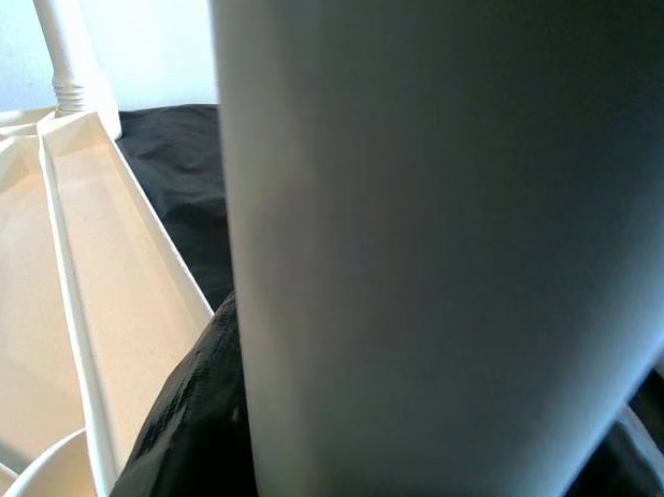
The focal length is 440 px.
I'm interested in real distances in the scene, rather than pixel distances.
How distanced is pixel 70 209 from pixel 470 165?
343 millimetres

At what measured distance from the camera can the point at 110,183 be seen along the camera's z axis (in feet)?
1.174

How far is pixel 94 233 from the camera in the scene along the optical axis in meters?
0.288

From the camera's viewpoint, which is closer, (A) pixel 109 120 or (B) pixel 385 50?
(B) pixel 385 50

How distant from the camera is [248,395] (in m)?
0.061

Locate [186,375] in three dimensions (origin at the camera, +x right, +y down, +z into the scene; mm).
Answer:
(-21, 19, 64)

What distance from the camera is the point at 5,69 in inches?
19.38

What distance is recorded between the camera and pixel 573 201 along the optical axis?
0.141ft

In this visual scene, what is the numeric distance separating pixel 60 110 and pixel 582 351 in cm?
53.8

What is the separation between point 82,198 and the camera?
1.095ft

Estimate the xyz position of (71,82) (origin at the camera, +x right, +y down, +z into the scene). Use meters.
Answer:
(-0.273, -0.174, 0.449)

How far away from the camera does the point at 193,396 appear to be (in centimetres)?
6.1

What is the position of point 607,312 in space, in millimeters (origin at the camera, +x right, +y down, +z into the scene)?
(31, 7, 49)

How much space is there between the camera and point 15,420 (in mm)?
170

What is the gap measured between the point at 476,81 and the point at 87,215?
1.085ft

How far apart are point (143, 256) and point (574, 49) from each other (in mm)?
267

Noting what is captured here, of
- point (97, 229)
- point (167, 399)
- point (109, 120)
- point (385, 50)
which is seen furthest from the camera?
point (109, 120)

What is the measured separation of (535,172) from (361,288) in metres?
0.021

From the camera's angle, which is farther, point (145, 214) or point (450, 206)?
point (145, 214)

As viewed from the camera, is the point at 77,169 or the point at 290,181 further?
the point at 77,169

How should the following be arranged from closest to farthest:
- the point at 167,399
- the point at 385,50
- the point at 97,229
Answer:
the point at 385,50
the point at 167,399
the point at 97,229

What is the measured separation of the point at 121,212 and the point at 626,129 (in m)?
0.327

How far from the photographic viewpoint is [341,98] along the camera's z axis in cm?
4.2
